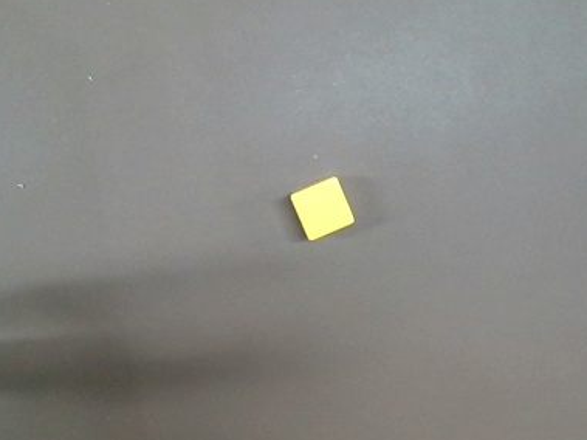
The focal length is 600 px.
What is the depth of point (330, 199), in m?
0.61
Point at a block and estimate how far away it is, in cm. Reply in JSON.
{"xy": [322, 208], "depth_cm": 60.7}
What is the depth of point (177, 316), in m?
0.67
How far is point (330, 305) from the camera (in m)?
0.66
